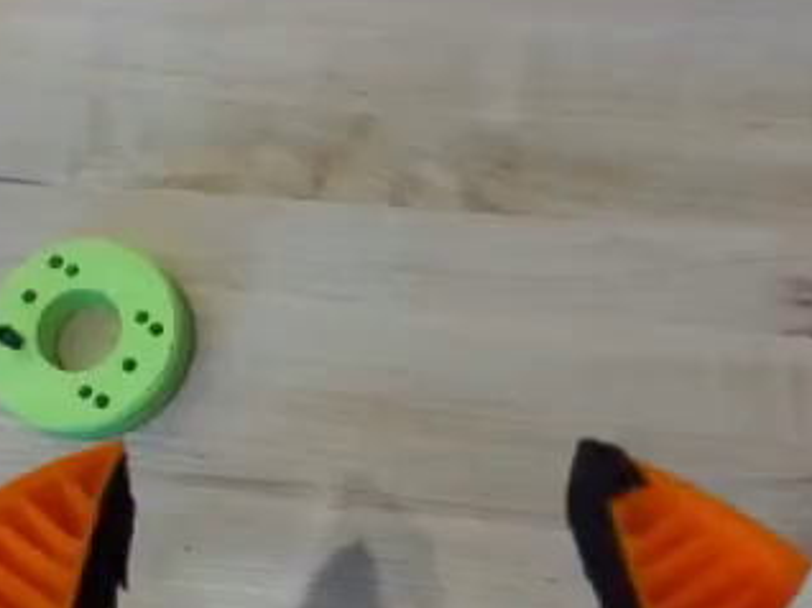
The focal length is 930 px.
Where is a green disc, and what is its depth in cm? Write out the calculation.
Pixel: (85, 274)
Endpoints: (43, 428), (131, 252)
Apparent size = sqrt((131 - 43)^2 + (428 - 252)^2) = 197 px
Real size ≈ 8.4 cm
Depth = focal length * real size / apparent size = 930 * 8.4 / 197 = 39.7 cm
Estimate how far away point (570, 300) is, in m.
0.400
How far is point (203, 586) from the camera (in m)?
0.387
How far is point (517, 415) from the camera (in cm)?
39.0
